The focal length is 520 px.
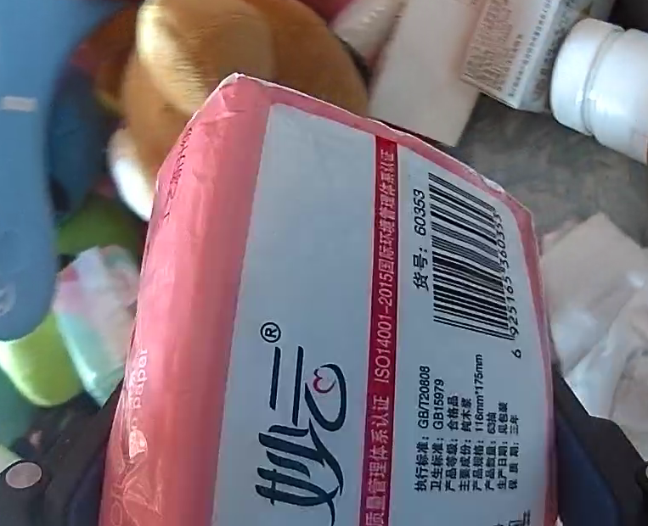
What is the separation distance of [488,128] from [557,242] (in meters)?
0.06

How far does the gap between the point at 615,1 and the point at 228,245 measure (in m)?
0.17

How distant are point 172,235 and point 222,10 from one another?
0.08m

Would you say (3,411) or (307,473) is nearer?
(307,473)

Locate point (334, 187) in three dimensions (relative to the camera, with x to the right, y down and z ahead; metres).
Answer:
(0.002, -0.012, 0.086)

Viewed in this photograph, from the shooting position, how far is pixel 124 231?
0.24 metres

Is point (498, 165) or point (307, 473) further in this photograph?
point (498, 165)

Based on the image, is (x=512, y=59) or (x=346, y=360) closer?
(x=346, y=360)

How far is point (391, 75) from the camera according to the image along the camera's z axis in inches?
7.48

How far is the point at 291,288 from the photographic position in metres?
0.08

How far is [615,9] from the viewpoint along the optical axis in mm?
158

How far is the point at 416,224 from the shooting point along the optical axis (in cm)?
8.8

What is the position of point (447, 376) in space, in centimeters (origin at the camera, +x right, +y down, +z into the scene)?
(2.0, 1.9, 8.2)

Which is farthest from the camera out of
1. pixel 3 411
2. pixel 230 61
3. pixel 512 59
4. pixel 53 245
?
pixel 3 411

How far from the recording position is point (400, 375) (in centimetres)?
7.9

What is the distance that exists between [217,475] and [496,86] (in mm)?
157

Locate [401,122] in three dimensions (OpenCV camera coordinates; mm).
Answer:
(30, -55, 198)

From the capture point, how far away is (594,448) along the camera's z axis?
3.20 inches

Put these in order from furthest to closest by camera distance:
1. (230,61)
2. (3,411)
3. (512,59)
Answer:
(3,411) > (512,59) > (230,61)

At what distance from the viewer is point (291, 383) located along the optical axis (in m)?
0.07

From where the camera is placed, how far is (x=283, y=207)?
80mm
